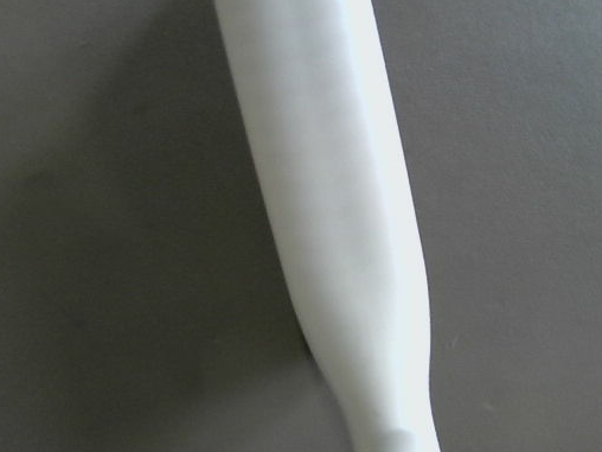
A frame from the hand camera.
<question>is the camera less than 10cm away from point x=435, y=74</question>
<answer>Nope</answer>
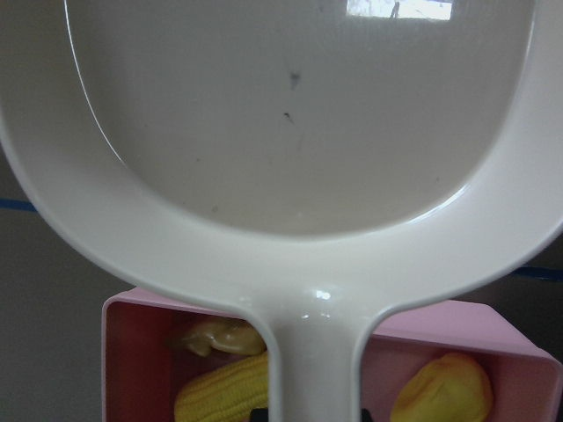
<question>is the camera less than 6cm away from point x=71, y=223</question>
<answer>Nope</answer>
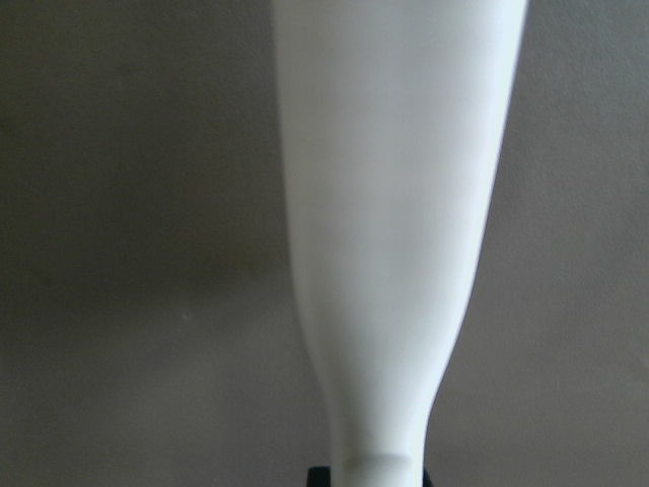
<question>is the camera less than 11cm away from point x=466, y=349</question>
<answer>Nope</answer>
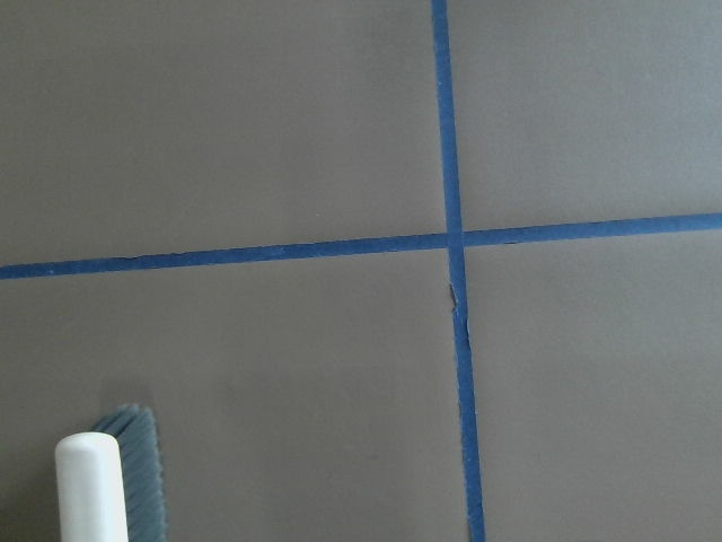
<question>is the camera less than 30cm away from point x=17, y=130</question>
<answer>Nope</answer>
